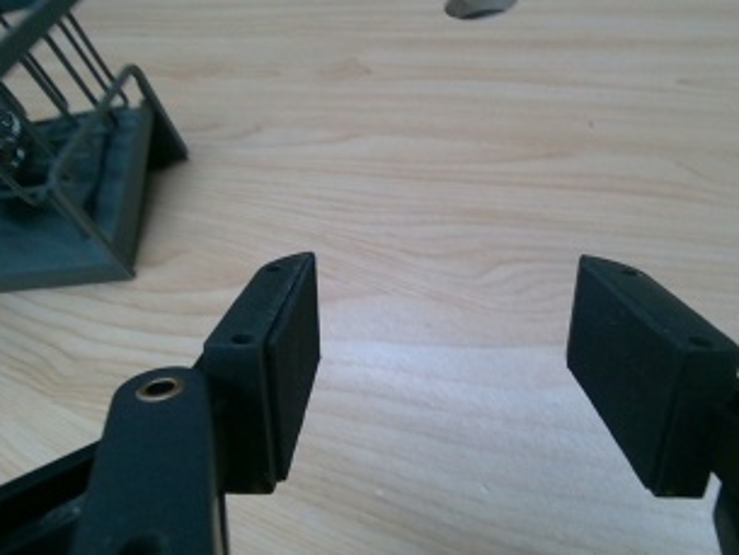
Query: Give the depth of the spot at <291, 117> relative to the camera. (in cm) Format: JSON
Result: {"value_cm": 31.0}
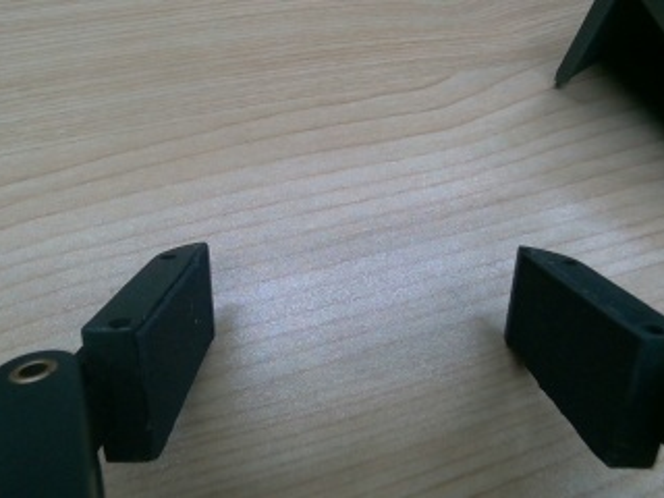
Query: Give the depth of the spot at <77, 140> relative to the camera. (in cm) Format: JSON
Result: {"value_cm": 13.2}
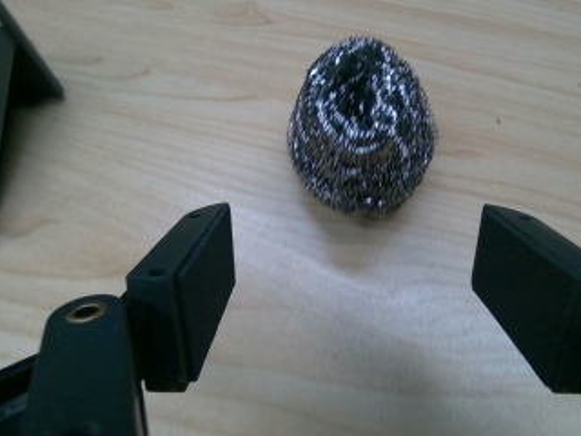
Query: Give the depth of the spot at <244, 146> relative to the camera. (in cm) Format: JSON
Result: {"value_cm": 18.5}
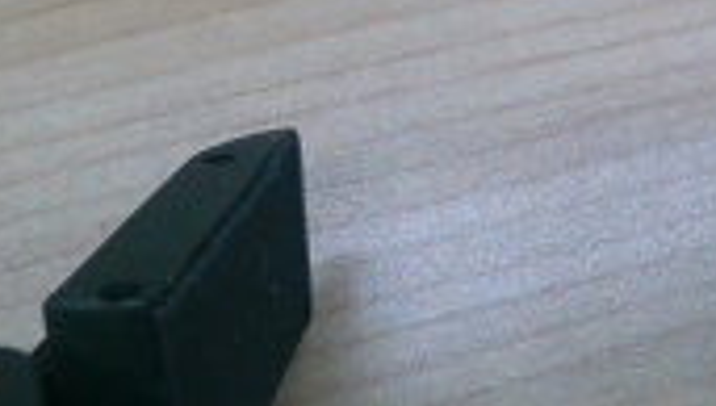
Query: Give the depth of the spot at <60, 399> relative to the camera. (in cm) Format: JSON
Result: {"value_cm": 6.9}
